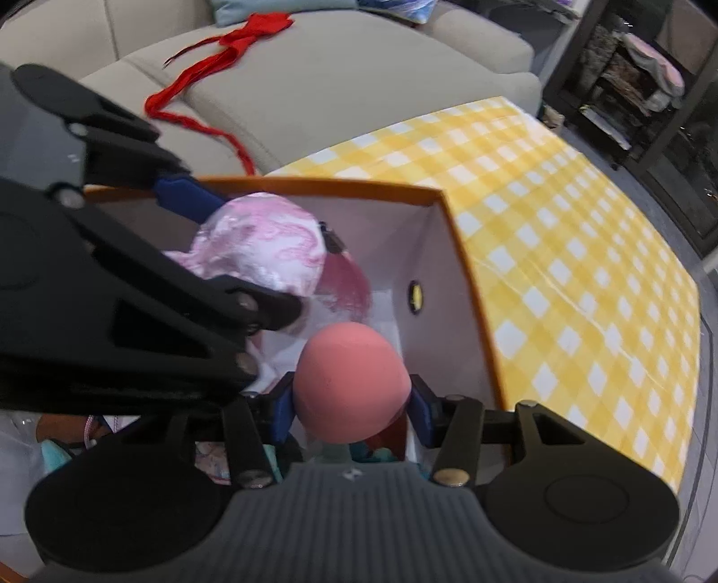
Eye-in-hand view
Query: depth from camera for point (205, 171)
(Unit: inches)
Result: 12.2 inches
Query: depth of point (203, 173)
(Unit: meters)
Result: 0.309 meters
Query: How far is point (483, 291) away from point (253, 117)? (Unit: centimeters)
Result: 32.8 centimeters
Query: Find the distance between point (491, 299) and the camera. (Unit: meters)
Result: 0.281 meters
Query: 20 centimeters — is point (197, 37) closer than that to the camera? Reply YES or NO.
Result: NO
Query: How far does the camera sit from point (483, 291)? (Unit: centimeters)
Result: 28.3 centimeters
